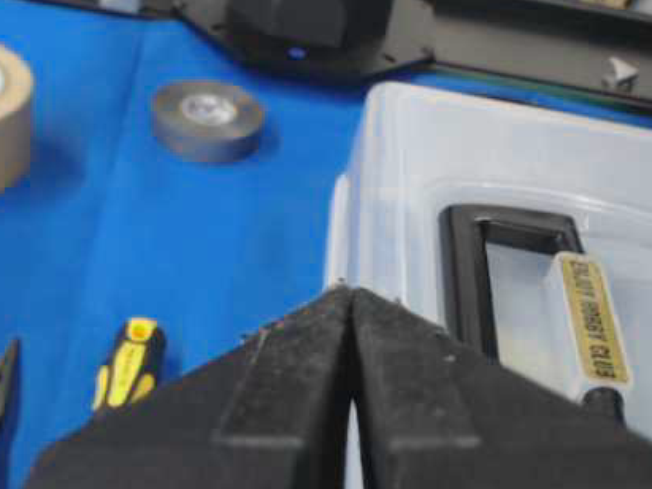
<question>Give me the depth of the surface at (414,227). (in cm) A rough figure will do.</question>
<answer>Approximately 40 cm.</answer>
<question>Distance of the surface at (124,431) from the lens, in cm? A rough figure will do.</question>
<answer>Approximately 10 cm.</answer>
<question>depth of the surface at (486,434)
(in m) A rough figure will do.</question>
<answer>The camera is 0.10 m from the surface at (486,434).</answer>
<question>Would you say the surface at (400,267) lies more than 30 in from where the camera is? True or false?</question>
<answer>False</answer>
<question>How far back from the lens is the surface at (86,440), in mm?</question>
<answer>It's 99 mm away.</answer>
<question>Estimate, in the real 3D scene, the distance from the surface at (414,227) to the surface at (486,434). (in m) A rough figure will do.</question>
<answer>0.31 m</answer>
